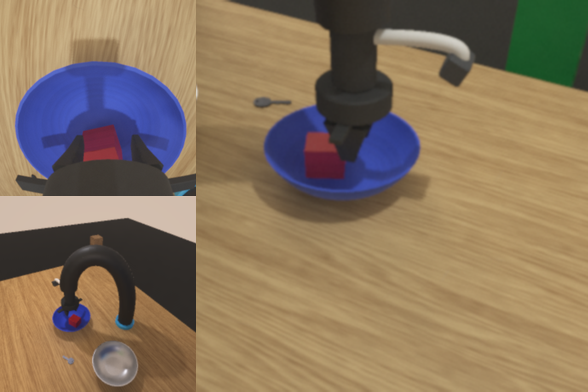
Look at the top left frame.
[request] What depth would a depth sensor at the camera report for the block at pixel (101, 144) (centimeters)? Just the number.
[reply] 15.1
[request] I want to know how far point (11, 170) is from the camera. Use centimeters. Just the number.
[reply] 24.6
[request] how far is point (188, 98) from point (161, 159) in real life
Use centimeters. Just the number.
[reply] 7.8
[request] Find the depth of the bowl at pixel (97, 106). Use centimeters. Just the number.
[reply] 16.9
[request] Give me the range from the camera to point (188, 98). Use centimeters. Just the number.
[reply] 16.3
[request] what depth is point (84, 48) at
Use centimeters. Just the number.
[reply] 14.6
